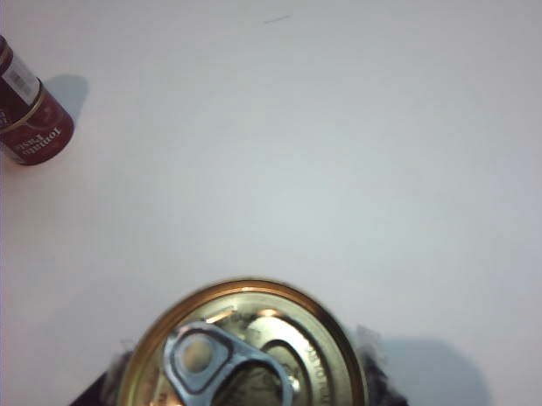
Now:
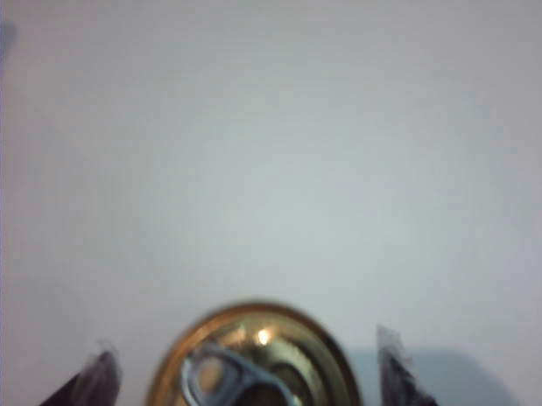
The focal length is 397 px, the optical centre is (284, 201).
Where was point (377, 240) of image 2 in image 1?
[389, 306]
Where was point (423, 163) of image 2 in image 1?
[428, 244]
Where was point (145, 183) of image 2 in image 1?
[208, 241]
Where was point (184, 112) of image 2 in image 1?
[237, 180]
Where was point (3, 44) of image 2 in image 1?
[77, 96]
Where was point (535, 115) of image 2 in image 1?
[519, 210]
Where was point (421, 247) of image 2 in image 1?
[422, 315]
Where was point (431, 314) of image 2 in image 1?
[426, 369]
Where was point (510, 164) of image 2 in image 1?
[496, 252]
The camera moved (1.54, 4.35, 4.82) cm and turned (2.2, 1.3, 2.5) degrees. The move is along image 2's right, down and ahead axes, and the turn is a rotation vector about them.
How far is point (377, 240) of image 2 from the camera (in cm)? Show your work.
Match in image 1: (389, 306)
Lens distortion: small
Corrected for the turn = (389, 306) rotated by (-2.2, -1.3, -2.5) degrees = (385, 317)
Shift in y = 317 - 240 = 77 px
Pixels from centre = 317 - 201 = 116 px
Depth = (focal length * move down - pixels from centre * move ahead) / shift = (397 * 4.35 - 116 * 4.82) / 77 = (1726.95 - 559.12) / 77 = 1167.83 / 77 = 15.2 cm
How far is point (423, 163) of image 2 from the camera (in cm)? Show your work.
Match in image 1: (428, 244)
Lens distortion: small
Corrected for the turn = (428, 244) rotated by (-2.2, -1.3, -2.5) degrees = (421, 253)
Shift in y = 253 - 163 = 90 px
Pixels from centre = 253 - 201 = 52 px
Depth = (focal length * move down - pixels from centre * move ahead) / shift = (397 * 4.35 - 52 * 4.82) / 90 = (1726.95 - 250.64) / 90 = 1476.31 / 90 = 16.4 cm
